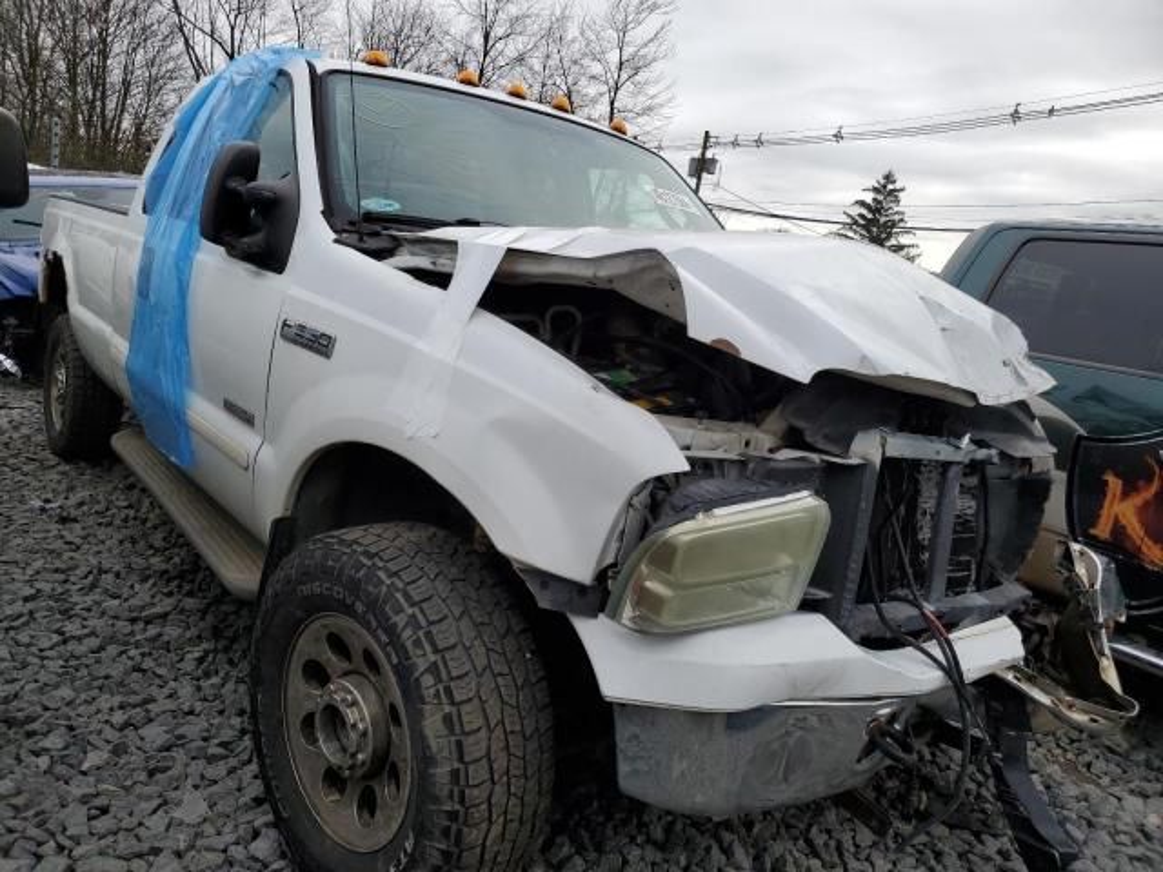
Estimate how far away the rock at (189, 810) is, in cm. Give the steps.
Endpoints: (203, 795), (181, 822)
Actual size: about 8.7 cm
Size in pixels = sqrt((203 - 181)^2 + (822 - 795)^2) = 35 px
Focal length: about 900 px
Depth = focal length * actual size / size in pixels = 900 * 8.7 / 35 = 223.7 cm
